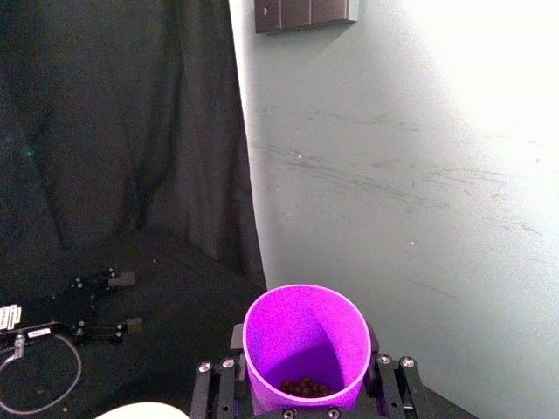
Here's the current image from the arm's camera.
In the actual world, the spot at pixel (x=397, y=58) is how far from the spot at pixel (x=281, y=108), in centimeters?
Straight line: 32.3 centimeters.

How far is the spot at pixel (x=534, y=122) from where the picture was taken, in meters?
That's 0.518 meters.

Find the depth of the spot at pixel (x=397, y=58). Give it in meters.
Maybe 0.636 meters.

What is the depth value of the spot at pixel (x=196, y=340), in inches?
That's 21.0 inches.

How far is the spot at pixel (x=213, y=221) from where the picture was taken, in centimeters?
I'd say 99.9 centimeters.

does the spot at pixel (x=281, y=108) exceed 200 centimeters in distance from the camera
No.

